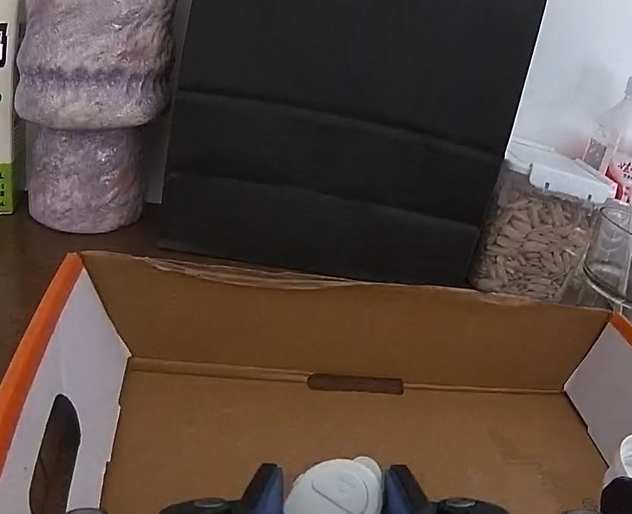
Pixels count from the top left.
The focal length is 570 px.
Where along the depth axis is the spot at pixel (531, 118), counting from the camera?
=> 20.6 inches
The spot at pixel (281, 147) — depth?
=> 16.7 inches
Measure how far the spot at pixel (565, 468) and the spot at pixel (281, 147) are from each other.
=> 11.7 inches
